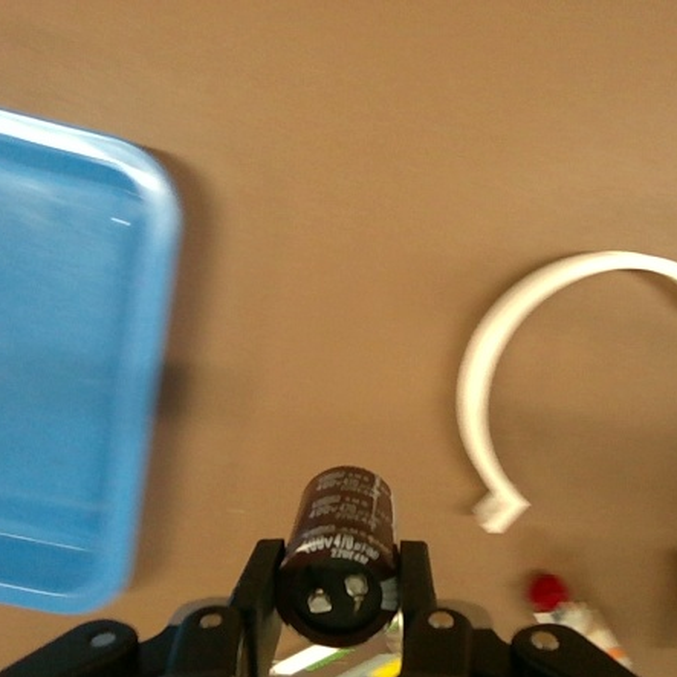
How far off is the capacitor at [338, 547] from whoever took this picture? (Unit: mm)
The distance between the lens and the capacitor at [338, 547] is 139 mm.
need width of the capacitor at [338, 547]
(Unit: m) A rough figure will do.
The width of the capacitor at [338, 547] is 0.03 m.
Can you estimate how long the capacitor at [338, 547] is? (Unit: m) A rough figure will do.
The actual length of the capacitor at [338, 547] is close to 0.05 m.
